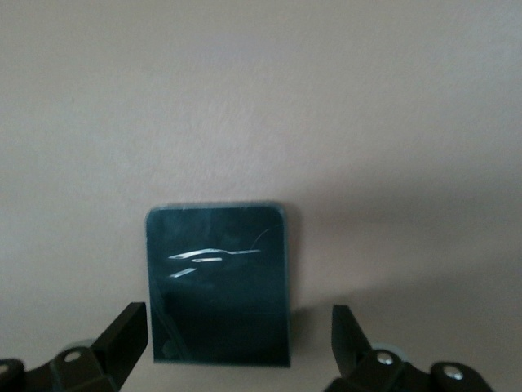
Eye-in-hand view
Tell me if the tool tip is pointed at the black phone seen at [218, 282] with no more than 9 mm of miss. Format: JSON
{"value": false}
